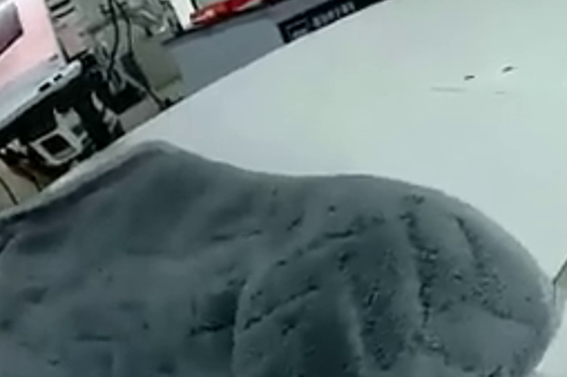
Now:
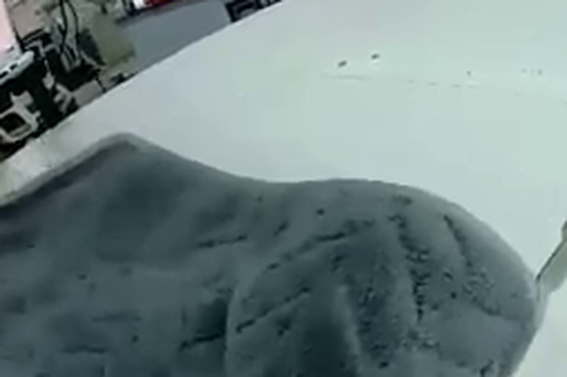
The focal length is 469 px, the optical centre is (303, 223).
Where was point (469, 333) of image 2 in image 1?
moved
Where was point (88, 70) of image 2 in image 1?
[134, 93]
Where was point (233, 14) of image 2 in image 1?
[285, 35]
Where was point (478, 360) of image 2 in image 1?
moved
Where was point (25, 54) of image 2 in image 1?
[70, 65]
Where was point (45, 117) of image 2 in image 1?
[92, 139]
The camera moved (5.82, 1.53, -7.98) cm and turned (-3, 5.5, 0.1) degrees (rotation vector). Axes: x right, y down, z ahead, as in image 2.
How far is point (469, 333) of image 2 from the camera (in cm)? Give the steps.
In image 1: it moved, so can't triangulate
Depth ≈ 10.6 cm
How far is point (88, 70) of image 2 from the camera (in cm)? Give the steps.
In image 1: (134, 93)
Lens distortion: too large to triangulate
Depth ≈ 395.1 cm
